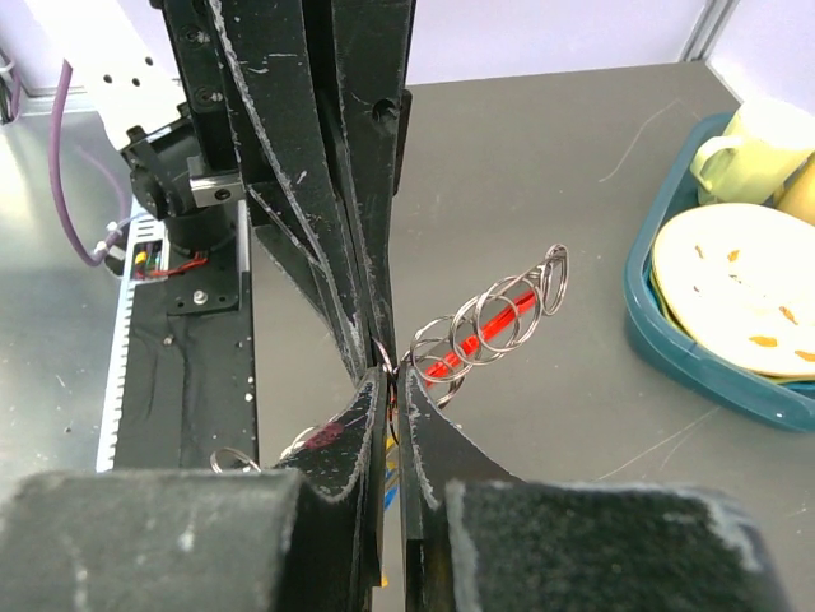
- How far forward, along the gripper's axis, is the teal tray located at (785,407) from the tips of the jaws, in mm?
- About 104 mm.
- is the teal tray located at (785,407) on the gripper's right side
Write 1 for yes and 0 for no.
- 1
